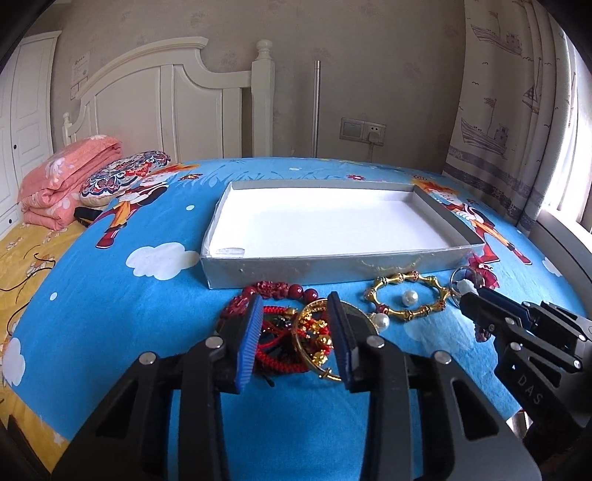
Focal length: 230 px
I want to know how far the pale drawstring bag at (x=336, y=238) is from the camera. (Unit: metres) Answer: I don't see the pale drawstring bag anywhere in the frame.
between the grey tray at (x=370, y=264) and the spot at pixel (x=410, y=126) which is further from camera Answer: The spot at pixel (x=410, y=126) is farther.
Which is the more distant of the white headboard at (x=177, y=111) and the spot at pixel (x=464, y=362)? Answer: The farther one is the white headboard at (x=177, y=111).
